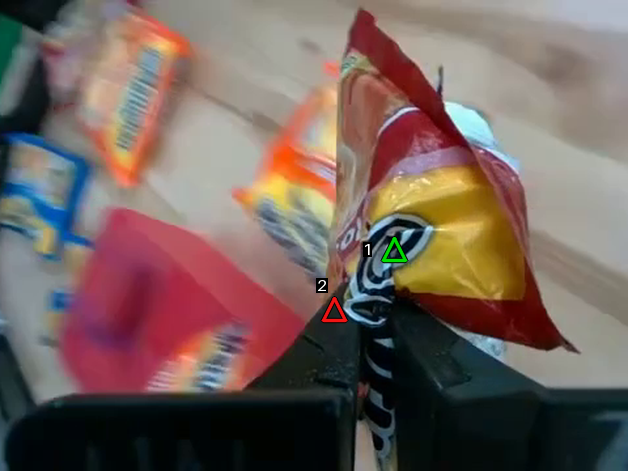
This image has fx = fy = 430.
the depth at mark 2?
87 mm
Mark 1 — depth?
89 mm
